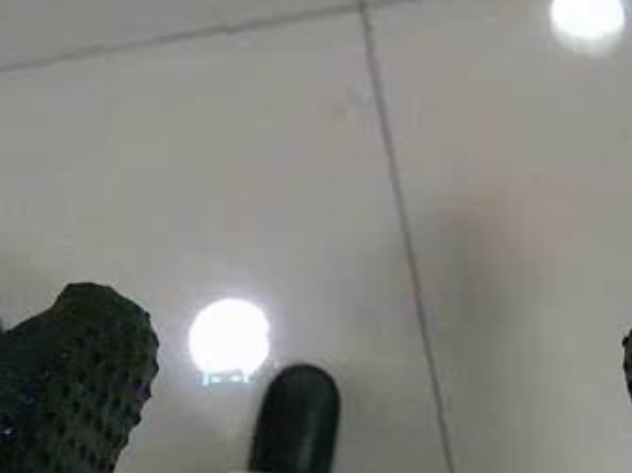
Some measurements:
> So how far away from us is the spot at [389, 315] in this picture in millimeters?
617 mm, roughly.
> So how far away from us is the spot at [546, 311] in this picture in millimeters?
612 mm, roughly.
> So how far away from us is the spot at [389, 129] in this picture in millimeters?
629 mm, roughly.
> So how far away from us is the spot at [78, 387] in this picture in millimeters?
80 mm, roughly.
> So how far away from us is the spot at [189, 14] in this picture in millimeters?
638 mm, roughly.
